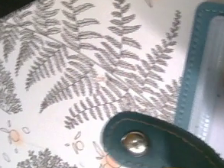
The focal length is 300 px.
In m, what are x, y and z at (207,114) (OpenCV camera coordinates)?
(0.044, 0.014, 0.139)

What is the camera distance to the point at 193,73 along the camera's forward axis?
14.3 cm

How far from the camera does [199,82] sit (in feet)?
0.462

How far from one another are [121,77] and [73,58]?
3.3cm

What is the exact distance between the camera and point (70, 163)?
199mm

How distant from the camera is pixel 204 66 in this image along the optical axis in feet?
0.452

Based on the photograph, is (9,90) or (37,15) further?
(9,90)

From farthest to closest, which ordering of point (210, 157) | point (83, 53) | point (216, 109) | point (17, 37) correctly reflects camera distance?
1. point (17, 37)
2. point (83, 53)
3. point (216, 109)
4. point (210, 157)

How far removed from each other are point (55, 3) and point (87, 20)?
0.081ft

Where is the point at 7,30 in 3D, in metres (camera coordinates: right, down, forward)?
(-0.071, -0.036, 0.200)

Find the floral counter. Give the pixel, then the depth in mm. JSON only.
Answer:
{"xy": [89, 54], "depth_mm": 173}

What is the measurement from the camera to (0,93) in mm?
217

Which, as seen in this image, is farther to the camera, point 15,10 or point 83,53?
point 83,53

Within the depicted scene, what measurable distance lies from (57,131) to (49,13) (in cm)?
7.7

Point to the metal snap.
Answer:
(133, 143)

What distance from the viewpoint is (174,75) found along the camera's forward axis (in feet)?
0.497

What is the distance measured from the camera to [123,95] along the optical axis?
16.8 cm

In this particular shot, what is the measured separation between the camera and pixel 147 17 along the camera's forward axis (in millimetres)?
151
